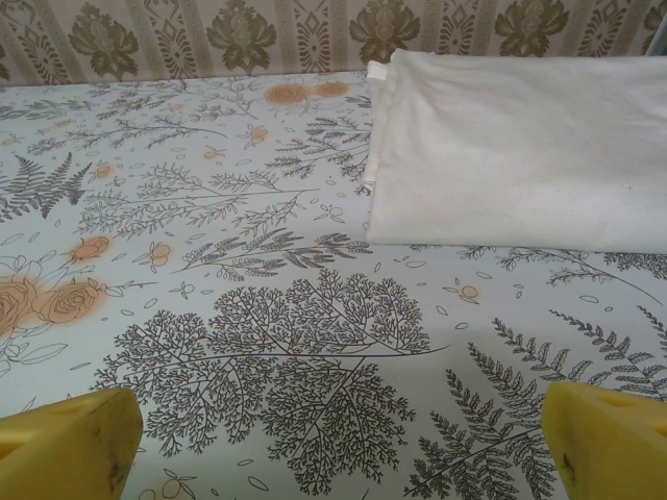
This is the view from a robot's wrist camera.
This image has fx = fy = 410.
how far past point x=213, y=171 is point x=237, y=17, depth-wise
[millimeters] Reply in plain English.
Answer:
The gap is 99 mm.
Camera-to-point x=524, y=224 range in millimeters? Reply in plain English.
Answer:
Close to 213 mm.
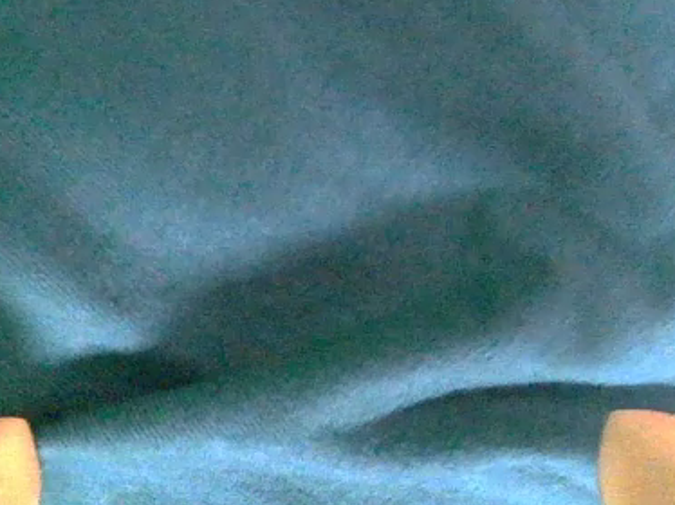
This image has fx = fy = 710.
Camera-to-point x=361, y=208 range in millimeters? Reply in plain English.
Answer:
Close to 104 mm.
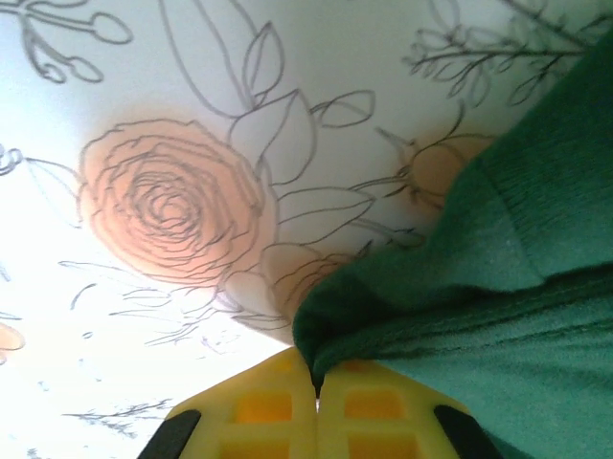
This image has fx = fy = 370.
Camera-to-point x=338, y=149 range in millimeters? Reply in plain English.
Answer:
Close to 69 mm.
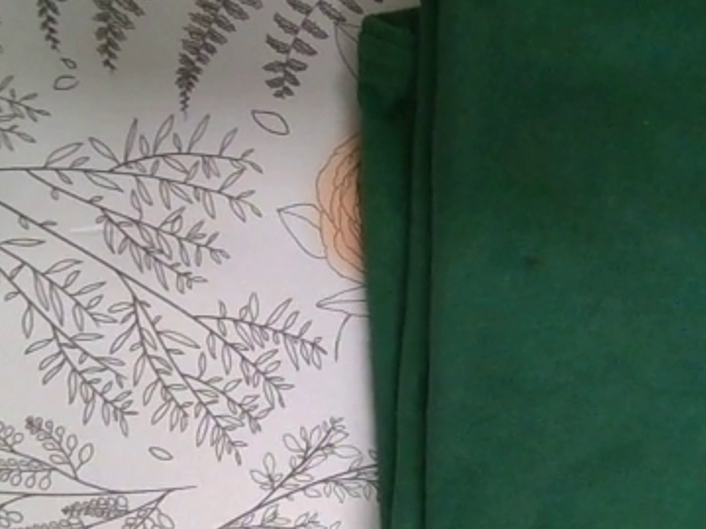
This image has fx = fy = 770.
Camera-to-point x=295, y=418 range in millimeters? Reply in plain English.
Answer:
Close to 191 mm.
